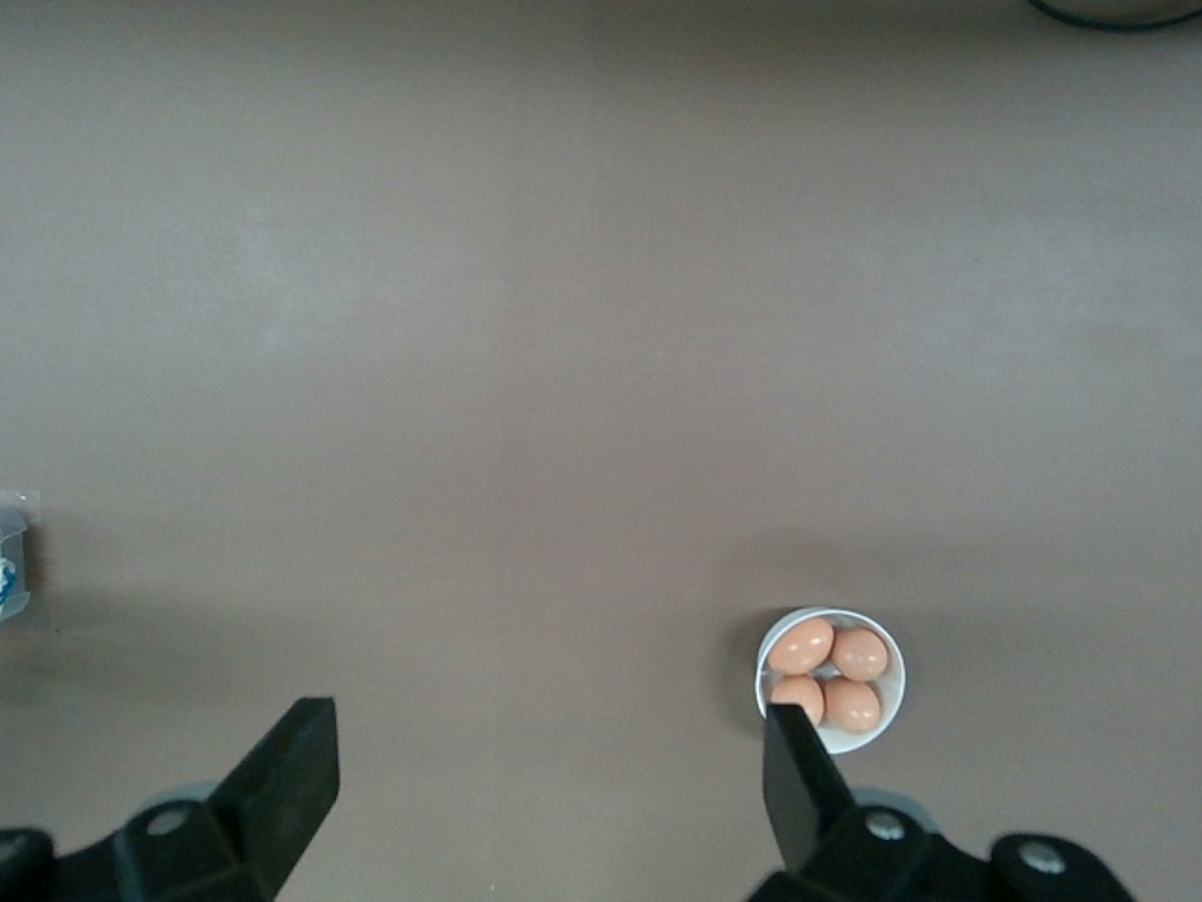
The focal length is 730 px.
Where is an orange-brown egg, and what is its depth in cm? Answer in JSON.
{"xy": [795, 690], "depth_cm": 57.5}
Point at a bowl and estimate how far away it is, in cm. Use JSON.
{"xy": [891, 684], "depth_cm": 58.6}
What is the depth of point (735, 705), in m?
0.620
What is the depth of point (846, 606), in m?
0.612
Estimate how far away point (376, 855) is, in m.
0.630
